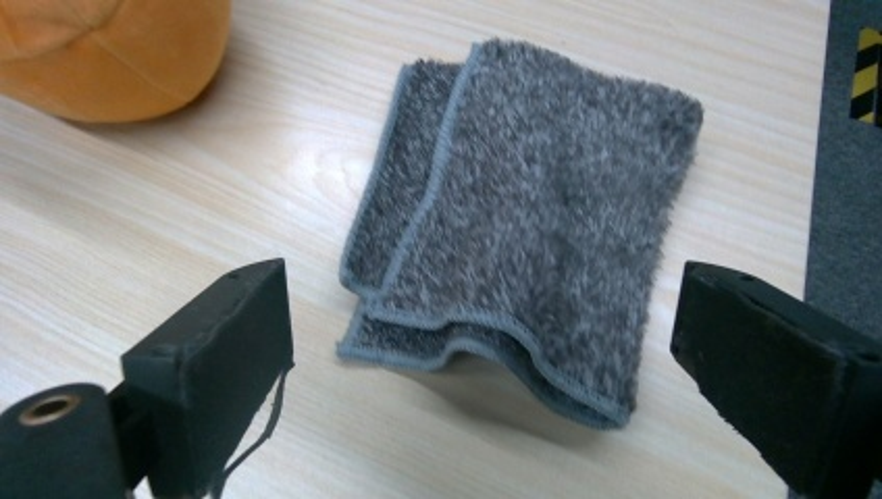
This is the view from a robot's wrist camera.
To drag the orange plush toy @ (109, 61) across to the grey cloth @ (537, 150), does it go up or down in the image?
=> down
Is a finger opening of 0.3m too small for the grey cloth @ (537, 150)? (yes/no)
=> no
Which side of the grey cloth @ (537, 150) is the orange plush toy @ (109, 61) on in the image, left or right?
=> left
